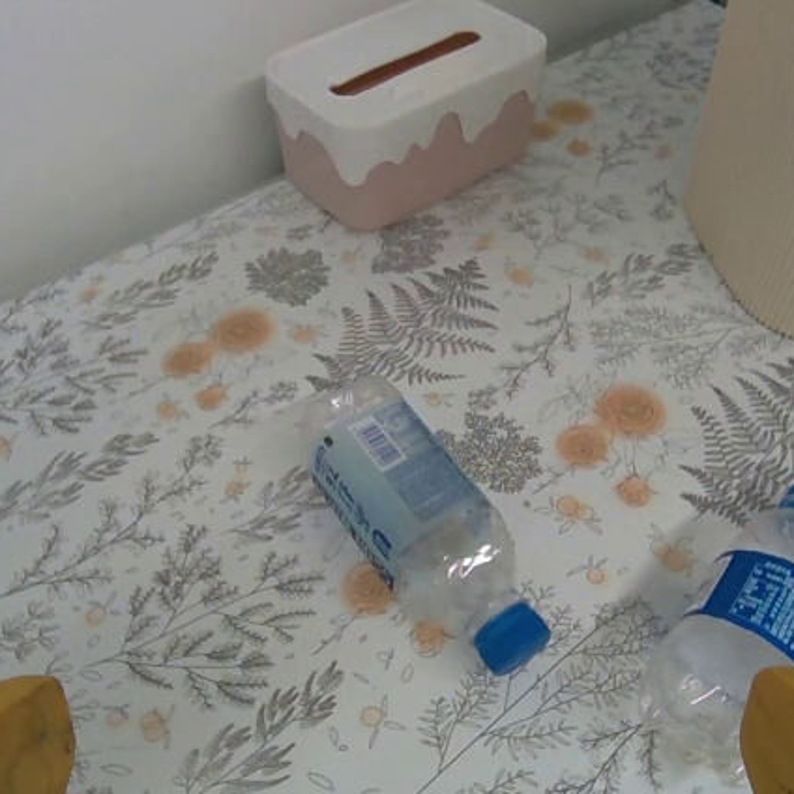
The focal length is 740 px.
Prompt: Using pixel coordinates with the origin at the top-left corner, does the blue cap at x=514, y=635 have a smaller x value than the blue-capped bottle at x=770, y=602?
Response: Yes.

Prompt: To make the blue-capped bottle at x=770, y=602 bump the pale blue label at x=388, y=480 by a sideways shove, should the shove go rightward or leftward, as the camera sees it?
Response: Leftward.

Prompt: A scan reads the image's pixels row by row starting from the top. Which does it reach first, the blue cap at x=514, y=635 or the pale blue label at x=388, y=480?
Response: The pale blue label.

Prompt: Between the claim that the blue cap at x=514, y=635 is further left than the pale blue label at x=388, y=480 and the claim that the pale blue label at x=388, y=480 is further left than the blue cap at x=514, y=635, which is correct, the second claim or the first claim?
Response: The second claim.

